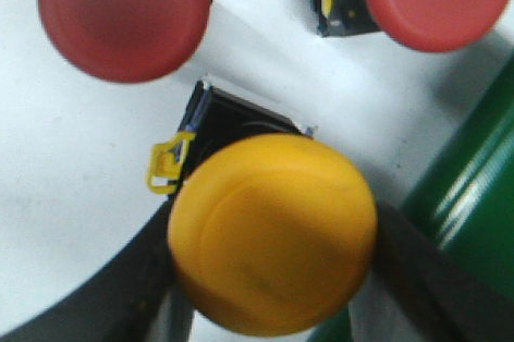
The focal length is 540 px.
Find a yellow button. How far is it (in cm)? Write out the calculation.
Pixel: (272, 235)
Edges: (175, 261), (373, 207)
Apparent size = √((373 − 175)² + (261 − 207)²) = 205 px
Physical size ≈ 3.7 cm
Depth = focal length × physical size / apparent size = 540 × 3.7 / 205 = 9.7 cm
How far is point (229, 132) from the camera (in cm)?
13.7
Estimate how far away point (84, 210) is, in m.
0.21
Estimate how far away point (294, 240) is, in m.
0.10
